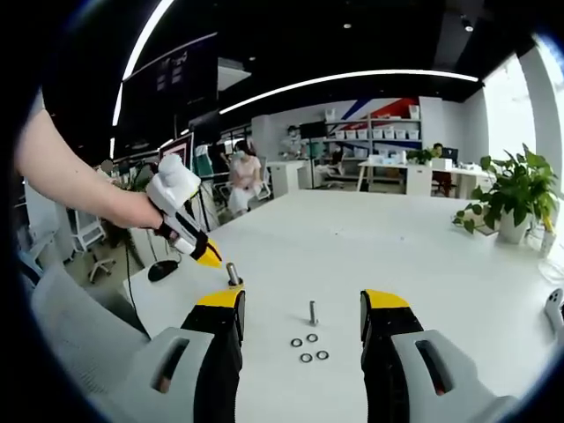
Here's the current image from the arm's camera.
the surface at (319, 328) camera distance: 10.7 inches
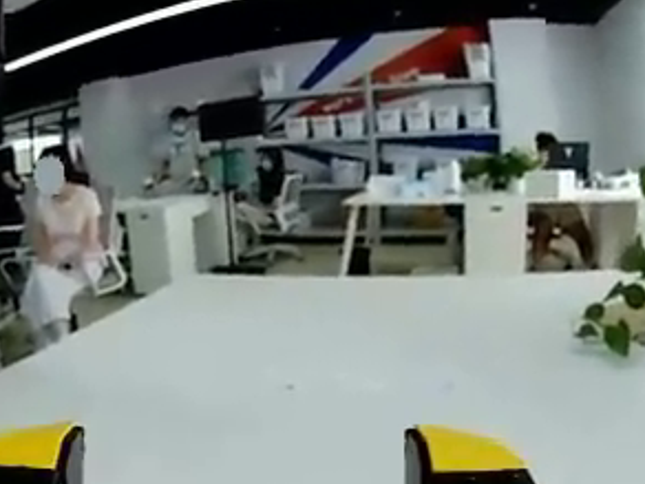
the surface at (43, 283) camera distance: 78.0 inches
